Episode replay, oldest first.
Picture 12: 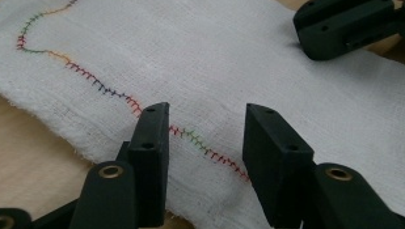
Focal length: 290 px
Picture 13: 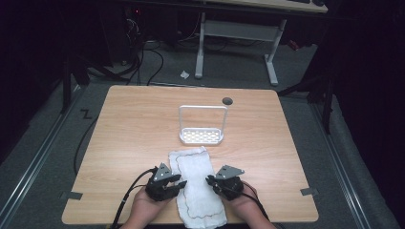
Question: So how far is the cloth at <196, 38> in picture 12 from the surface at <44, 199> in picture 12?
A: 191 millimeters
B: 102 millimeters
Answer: B: 102 millimeters

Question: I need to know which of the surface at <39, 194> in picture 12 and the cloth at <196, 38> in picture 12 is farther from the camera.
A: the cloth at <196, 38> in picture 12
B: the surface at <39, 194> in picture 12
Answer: A: the cloth at <196, 38> in picture 12

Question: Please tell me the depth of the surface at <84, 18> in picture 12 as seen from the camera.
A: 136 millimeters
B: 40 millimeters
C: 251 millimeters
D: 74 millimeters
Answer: A: 136 millimeters

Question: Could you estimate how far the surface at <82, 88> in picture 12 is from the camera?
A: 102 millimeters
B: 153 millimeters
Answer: A: 102 millimeters

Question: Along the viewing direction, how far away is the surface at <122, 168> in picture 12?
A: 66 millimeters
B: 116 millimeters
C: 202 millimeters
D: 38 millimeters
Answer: A: 66 millimeters

